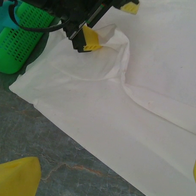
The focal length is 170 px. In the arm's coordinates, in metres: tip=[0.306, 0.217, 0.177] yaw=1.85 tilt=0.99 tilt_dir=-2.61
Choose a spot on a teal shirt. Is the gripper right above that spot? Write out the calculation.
Teal shirt: pixel (1, 13)
Where the gripper would land: (158, 179)
Error right in the image ~ -0.273 m
Error up in the image ~ 0.319 m
Image right, in the arm's axes = (cos(yaw), sin(yaw)) = (cos(1.85), sin(1.85)) = (-0.276, 0.961)
Image up, in the arm's axes = (-sin(yaw), cos(yaw)) = (-0.961, -0.276)
Move = error right * image right + error up * image up = -0.273 * (-0.276, 0.961) + 0.319 * (-0.961, -0.276) = (-0.231, -0.350) m
Target = tip + move = (0.306, 0.217) + (-0.231, -0.350) = (0.075, -0.133) m
Length of the move = sqrt((-0.231)**2 + (-0.350)**2) = 0.419 m
Lined up (within 0.02 m)? 0.419 >= 0.02, so no
